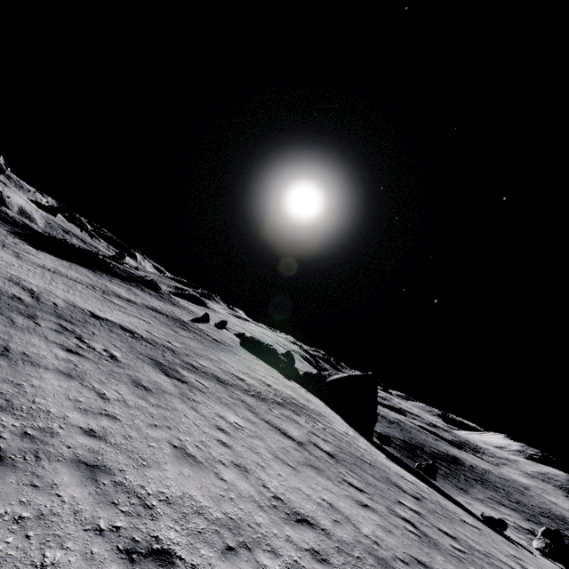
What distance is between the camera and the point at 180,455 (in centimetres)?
745

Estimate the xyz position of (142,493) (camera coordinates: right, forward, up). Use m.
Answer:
(-2.77, 5.56, -4.09)

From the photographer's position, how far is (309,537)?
22.4 feet

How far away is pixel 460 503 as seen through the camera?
19.0 metres

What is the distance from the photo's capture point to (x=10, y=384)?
22.2 ft

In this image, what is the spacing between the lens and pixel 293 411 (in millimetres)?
18469

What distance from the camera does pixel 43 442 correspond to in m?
5.56

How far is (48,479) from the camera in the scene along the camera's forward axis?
15.8ft

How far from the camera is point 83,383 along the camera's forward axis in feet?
28.0

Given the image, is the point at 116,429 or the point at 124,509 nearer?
the point at 124,509

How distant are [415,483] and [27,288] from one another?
24.1 metres

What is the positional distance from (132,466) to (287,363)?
3619cm

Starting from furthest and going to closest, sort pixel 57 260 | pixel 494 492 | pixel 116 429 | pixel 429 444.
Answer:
pixel 429 444 > pixel 494 492 > pixel 57 260 > pixel 116 429

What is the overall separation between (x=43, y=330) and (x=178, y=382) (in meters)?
5.55

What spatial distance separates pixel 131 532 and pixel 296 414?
1425 centimetres

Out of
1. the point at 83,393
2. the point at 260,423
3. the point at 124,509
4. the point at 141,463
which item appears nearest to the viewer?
the point at 124,509

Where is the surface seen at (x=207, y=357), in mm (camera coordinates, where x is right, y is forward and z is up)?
(-5715, 21141, -5450)

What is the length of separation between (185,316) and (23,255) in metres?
17.3

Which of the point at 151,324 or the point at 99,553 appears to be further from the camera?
the point at 151,324

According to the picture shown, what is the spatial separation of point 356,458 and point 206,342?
55.5 ft

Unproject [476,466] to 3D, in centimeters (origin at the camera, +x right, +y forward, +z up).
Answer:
(4310, 6400, -4090)

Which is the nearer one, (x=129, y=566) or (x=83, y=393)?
(x=129, y=566)

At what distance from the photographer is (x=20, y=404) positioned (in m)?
6.29
